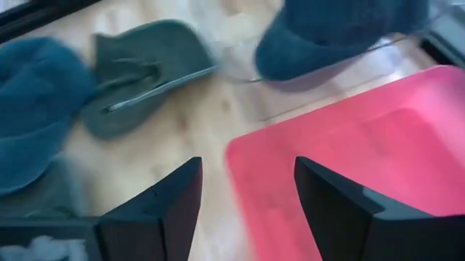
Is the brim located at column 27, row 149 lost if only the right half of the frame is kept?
yes
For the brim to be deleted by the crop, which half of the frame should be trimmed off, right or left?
left
